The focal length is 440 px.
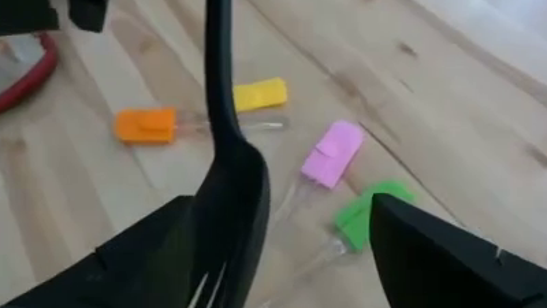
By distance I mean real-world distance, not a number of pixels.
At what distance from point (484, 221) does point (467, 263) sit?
28.8 centimetres

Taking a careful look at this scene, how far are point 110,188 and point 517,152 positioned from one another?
0.339m

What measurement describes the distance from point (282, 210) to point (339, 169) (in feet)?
0.186

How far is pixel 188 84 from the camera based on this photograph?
43.8cm

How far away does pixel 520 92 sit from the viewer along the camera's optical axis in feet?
1.228

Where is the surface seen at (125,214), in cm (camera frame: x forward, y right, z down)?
(38.1, -12.9, 5.2)

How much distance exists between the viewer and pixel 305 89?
0.411 m

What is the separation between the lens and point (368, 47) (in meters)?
0.423

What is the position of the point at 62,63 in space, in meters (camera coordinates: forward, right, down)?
(0.484, -0.236, -0.101)

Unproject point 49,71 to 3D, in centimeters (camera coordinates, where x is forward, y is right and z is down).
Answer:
(47.1, -24.3, -8.9)

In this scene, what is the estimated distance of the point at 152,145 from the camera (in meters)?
0.410

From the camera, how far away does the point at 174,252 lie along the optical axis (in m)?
0.086

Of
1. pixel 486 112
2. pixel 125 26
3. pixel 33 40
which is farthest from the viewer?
pixel 125 26

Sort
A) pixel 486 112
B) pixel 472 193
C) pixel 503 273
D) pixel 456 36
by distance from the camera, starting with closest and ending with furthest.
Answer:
pixel 503 273 → pixel 472 193 → pixel 486 112 → pixel 456 36

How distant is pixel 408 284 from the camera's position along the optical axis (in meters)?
0.088

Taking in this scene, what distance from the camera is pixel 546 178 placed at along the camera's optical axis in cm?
33.7

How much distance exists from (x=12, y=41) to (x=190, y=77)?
18.4cm

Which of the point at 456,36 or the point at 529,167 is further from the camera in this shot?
the point at 456,36

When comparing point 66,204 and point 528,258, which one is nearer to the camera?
point 528,258

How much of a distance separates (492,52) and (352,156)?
0.161m

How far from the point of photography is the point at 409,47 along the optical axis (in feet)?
1.363

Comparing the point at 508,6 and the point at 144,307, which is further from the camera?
the point at 508,6

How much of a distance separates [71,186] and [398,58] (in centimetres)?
32.2
